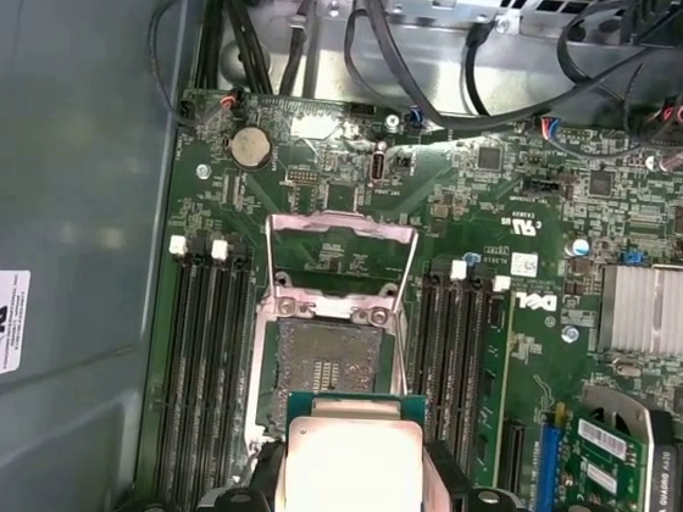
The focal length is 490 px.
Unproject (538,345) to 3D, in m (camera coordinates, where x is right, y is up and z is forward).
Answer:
(0.100, -0.045, 0.247)

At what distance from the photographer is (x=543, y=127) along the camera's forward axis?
0.234 metres

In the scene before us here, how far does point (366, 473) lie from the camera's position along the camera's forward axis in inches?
5.80

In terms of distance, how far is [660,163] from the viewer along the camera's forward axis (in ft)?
0.830

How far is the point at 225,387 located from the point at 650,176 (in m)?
0.243

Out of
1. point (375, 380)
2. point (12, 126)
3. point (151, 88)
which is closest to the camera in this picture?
point (12, 126)

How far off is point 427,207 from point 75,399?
0.589ft

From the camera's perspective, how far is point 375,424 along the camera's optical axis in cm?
14.9

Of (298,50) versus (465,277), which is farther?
(298,50)

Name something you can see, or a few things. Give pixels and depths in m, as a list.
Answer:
- cpu (353, 472): 0.148 m
- open socket (328, 356): 0.242 m
- finned heatsink (651, 307): 0.237 m

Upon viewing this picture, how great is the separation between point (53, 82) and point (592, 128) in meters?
0.245

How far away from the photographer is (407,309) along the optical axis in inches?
9.69

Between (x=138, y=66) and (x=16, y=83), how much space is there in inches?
3.25

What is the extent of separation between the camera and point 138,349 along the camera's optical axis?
23.2 cm

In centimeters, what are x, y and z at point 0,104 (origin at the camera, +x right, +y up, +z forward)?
(-8.9, 4.0, 12.2)

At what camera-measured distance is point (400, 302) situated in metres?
0.244

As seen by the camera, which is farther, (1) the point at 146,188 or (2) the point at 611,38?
(2) the point at 611,38

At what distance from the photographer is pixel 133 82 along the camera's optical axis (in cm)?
19.9
